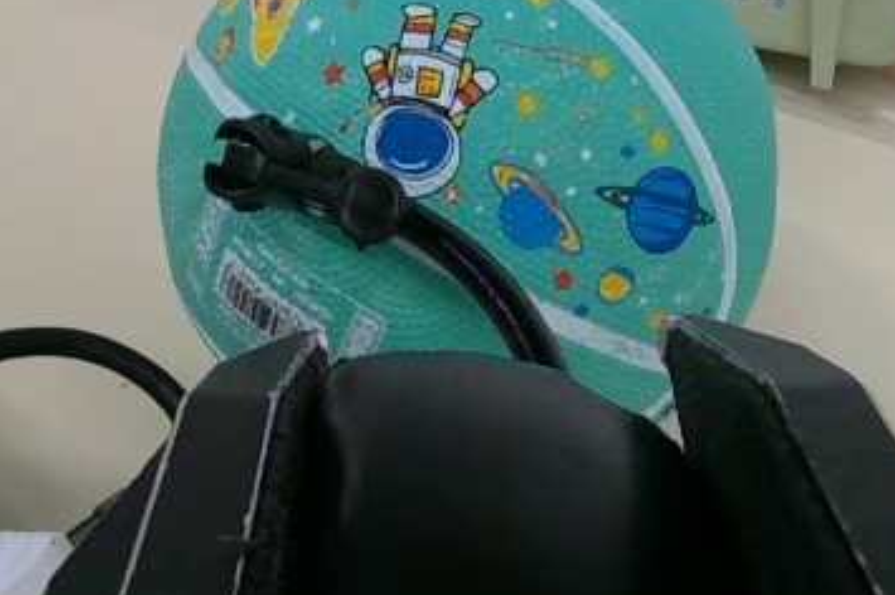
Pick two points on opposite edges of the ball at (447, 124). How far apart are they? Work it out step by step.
True size ≈ 15.2 cm
Endpoints: (173, 86), (775, 170)
Apparent size = sqrt((775 - 173)^2 + (170 - 86)^2) = 608 px
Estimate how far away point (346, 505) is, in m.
0.075
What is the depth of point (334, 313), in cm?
22.7
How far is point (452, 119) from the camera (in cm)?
21.3
